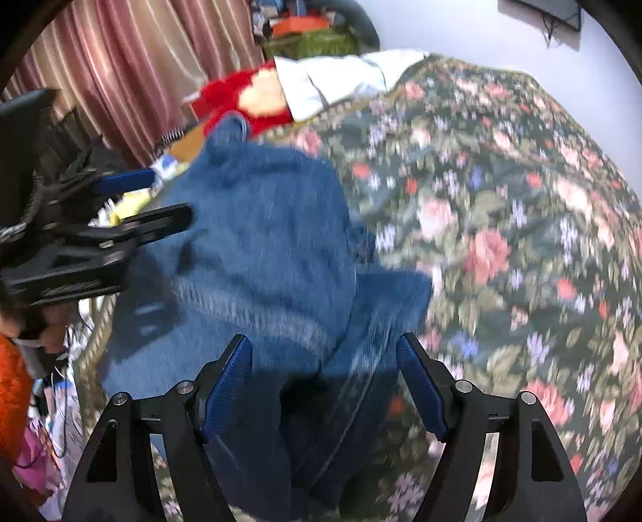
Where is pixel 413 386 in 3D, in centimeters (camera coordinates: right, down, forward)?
(3.6, 4.6, 8.7)

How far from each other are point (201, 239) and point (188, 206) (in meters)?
0.025

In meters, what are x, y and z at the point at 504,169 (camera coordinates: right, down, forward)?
(0.206, -0.116, 0.207)

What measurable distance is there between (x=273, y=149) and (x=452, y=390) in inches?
6.96

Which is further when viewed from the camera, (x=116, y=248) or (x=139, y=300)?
(x=139, y=300)

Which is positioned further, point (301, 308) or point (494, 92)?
point (494, 92)

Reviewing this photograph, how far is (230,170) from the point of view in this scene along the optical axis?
17.1 cm

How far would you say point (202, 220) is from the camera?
164mm

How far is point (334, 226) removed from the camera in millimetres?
143

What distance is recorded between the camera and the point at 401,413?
0.509 feet

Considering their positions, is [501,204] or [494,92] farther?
[494,92]

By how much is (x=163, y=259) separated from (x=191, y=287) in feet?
0.124

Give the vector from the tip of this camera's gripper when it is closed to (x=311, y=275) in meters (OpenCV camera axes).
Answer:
(-0.007, -0.034, 0.005)

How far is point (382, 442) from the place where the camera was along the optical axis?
14.3 cm

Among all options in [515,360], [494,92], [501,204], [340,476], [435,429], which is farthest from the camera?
[494,92]

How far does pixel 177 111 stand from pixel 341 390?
1.700 metres

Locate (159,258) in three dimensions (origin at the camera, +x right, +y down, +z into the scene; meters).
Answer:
(-0.121, -0.009, 0.154)

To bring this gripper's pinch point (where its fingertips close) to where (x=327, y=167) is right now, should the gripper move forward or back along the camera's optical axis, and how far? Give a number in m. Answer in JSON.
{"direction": "forward", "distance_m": 0.027}

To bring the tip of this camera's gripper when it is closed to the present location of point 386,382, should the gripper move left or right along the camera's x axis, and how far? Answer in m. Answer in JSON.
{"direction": "right", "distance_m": 0.031}

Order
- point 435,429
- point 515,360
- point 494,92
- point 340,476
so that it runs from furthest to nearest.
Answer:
point 494,92
point 515,360
point 340,476
point 435,429

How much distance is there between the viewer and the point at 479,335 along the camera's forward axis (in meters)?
0.175

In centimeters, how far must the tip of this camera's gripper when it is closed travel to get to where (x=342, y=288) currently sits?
3.0

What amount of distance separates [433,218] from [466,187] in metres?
0.054

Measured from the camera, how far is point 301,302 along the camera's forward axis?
0.129 meters

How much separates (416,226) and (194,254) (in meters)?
0.213

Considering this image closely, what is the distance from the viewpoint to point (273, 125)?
1.313 ft

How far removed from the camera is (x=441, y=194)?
9.57 inches
